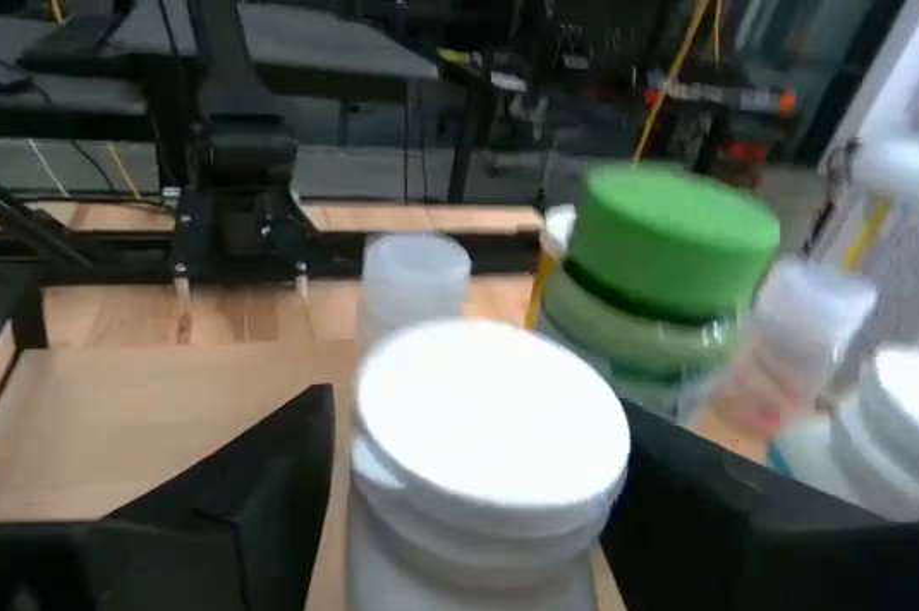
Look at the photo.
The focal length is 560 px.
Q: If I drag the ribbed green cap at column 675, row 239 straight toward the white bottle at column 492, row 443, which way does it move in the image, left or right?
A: left
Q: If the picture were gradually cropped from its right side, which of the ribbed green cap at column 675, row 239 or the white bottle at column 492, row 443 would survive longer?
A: the white bottle
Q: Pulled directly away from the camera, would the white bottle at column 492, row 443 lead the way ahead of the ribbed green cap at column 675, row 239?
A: no
